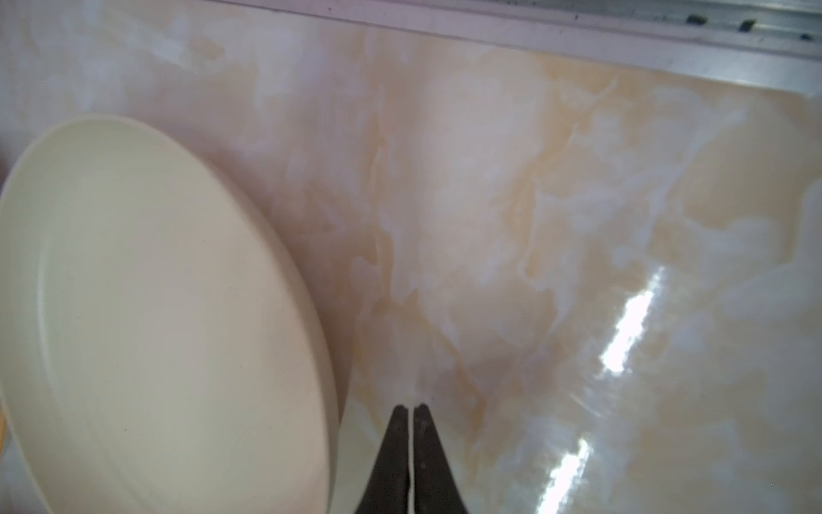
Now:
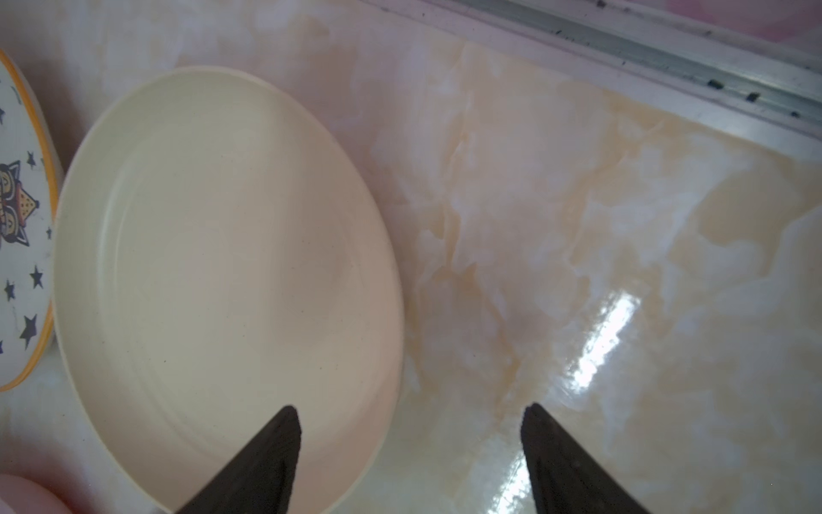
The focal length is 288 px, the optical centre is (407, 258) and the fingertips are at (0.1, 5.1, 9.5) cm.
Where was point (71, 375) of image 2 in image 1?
[26, 458]
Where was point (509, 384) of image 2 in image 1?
[477, 429]
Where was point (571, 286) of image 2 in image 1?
[533, 304]
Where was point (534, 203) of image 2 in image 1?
[472, 208]
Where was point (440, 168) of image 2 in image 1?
[361, 182]
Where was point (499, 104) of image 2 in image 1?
[415, 96]
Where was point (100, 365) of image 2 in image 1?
[65, 441]
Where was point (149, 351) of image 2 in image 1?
[109, 420]
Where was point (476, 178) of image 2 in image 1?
[402, 189]
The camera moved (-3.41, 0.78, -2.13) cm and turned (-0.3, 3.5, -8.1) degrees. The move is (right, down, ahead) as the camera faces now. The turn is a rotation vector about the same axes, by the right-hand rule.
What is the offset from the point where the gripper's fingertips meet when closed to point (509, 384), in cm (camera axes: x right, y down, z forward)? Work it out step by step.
Same point in image 1: (477, 429)
Lens distortion: small
Without the rotation = (477, 429) rotated by (0.3, -3.5, 8.1) degrees = (434, 432)
Parallax in x = 434 - 509 = -75 px
Pixels from centre = 434 - 407 = 27 px
Depth = (focal length × move right - pixels from centre × move ahead) / parallax = (288 × (-3.41) - 27 × (-2.13)) / (-75) = (-982.08 - (-57.51)) / (-75) = -924.57 / (-75) = 12.3 cm
Right of the camera ≈ 4.4 cm
Down from the camera ≈ 5.0 cm
From the fingertips = (right, down, depth) - fingertips = (4.4, 5.0, 12.3) - (0.1, 5.1, 9.5) = (4.3, -0.1, 2.8) cm
Between the fingers? no
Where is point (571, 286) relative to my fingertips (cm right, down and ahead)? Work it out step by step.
Same point in image 1: (533, 304)
Lens distortion: small
Without the rotation = (533, 304) rotated by (0.3, -3.5, 8.1) degrees = (505, 317)
Parallax in x = 505 - 571 = -66 px
Pixels from centre = 505 - 407 = 98 px
Depth = (focal length × move right - pixels from centre × move ahead) / parallax = (288 × (-3.41) - 98 × (-2.13)) / (-66) = (-982.08 - (-208.74)) / (-66) = -773.34 / (-66) = 11.7 cm
Right of the camera = (x - centre x) × depth / focal length = (571 - 407) × 11.7 / 288 = 6.7 cm
Down from the camera = (y - centre y) × depth / focal length = (286 - 258) × 11.7 / 288 = 1.1 cm
From the fingertips = (right, down, depth) - fingertips = (6.7, 1.1, 11.7) - (0.1, 5.1, 9.5) = (6.6, -4.0, 2.2) cm
Between the fingers? no
